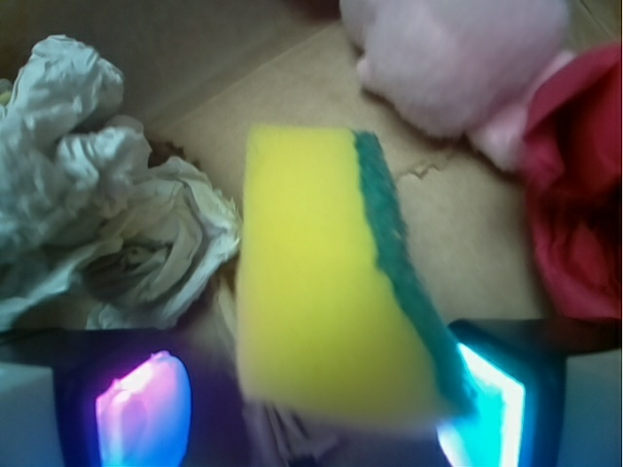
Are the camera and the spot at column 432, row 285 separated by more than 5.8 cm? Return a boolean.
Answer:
true
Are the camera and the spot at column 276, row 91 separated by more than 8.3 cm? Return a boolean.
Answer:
true
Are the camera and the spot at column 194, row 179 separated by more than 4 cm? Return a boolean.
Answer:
true
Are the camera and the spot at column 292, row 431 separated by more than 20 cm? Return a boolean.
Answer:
false
